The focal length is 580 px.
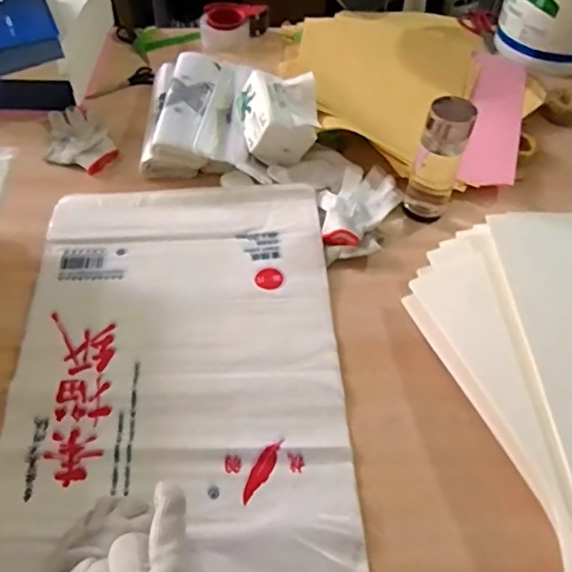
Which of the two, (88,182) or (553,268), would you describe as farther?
(88,182)

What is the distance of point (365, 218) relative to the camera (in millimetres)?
882

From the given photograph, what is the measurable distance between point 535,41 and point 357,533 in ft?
3.360

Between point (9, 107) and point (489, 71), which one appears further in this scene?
point (489, 71)

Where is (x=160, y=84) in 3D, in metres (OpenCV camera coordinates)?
(-0.236, -0.375, 1.054)

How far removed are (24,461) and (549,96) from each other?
1.060 meters

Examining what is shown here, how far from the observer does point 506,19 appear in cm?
119.0

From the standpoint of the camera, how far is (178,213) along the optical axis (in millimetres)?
890

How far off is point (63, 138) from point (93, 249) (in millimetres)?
285

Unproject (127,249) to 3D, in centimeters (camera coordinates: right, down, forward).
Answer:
(-23.6, -5.5, 84.1)

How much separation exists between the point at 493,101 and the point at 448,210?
0.294 m

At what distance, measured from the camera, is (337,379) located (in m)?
0.719

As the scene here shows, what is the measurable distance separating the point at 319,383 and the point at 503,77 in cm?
76.5

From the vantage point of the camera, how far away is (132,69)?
44.82 inches

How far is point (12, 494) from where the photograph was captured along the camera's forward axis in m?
0.607

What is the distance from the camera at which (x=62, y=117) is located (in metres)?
1.029

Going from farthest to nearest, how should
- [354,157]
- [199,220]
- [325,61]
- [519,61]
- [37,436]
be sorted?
[519,61] → [325,61] → [354,157] → [199,220] → [37,436]

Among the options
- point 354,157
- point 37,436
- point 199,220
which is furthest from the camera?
point 354,157

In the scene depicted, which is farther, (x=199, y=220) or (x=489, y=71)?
(x=489, y=71)

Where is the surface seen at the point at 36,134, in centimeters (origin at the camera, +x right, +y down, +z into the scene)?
(-45.9, -27.9, 102.3)

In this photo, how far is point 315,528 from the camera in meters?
0.596

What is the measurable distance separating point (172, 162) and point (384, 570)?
0.645 metres

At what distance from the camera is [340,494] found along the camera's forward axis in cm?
63.5
